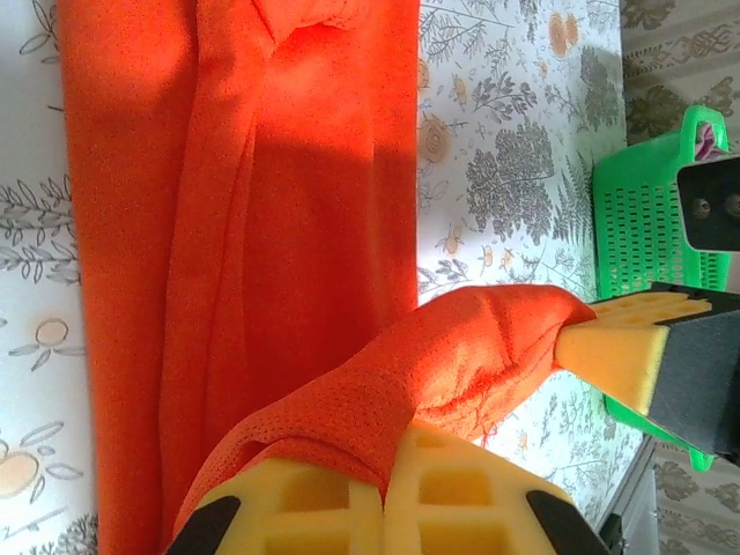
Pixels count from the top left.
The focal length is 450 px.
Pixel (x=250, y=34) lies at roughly 0.16m from the camera.
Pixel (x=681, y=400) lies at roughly 0.17m from the camera.
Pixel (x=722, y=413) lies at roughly 0.17m from the camera.
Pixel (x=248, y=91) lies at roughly 0.16m from the camera.
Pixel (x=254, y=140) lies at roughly 0.18m from the camera.
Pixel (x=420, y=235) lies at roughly 0.27m from the camera.
